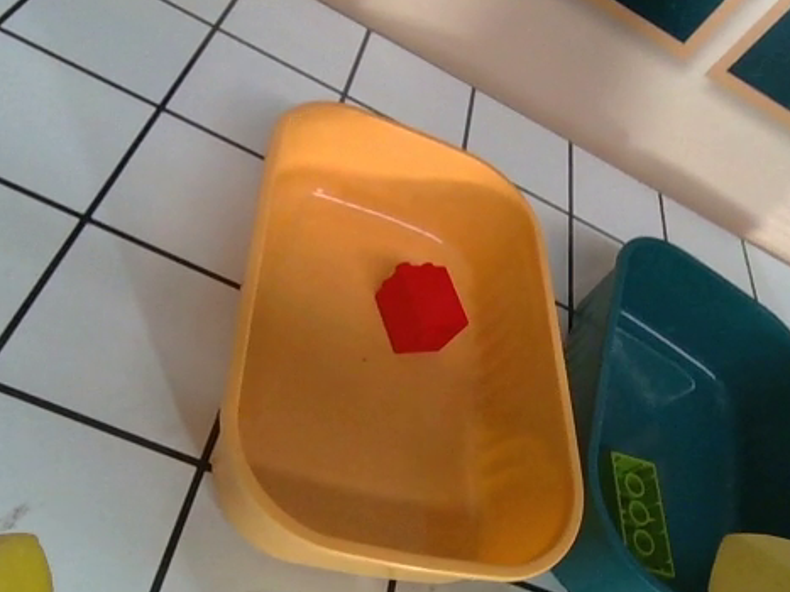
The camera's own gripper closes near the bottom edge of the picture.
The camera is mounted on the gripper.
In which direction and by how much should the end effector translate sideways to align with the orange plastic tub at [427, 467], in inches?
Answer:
1.1 inches to the right
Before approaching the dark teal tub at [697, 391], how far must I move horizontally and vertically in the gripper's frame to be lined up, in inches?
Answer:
9.1 inches to the right, 7.2 inches down
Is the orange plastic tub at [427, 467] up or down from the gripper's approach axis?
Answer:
Down
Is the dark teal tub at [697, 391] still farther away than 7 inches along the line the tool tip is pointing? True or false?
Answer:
True
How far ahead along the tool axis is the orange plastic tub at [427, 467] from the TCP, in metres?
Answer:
0.205 metres
